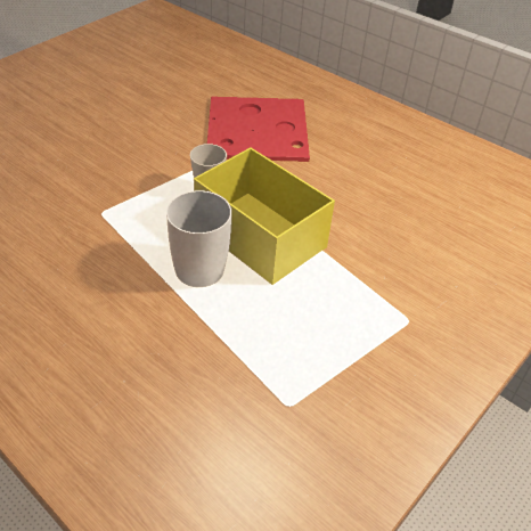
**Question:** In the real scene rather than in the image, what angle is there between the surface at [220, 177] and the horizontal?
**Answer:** 90 deg

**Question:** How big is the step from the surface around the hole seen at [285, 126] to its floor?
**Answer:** 0.6 cm

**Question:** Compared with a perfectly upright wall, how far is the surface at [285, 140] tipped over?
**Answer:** 89 deg

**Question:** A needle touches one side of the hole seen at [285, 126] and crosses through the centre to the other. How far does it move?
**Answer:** 3.9 cm

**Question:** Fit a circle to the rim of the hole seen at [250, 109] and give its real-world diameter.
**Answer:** 4.5 cm

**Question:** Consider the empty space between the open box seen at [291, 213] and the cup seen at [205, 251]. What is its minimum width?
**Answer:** 1.4 cm

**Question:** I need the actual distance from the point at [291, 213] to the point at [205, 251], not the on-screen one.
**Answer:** 21.7 cm

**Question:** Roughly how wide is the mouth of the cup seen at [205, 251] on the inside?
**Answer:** 9.1 cm

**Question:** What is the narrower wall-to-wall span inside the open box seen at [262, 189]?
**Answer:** 12.0 cm

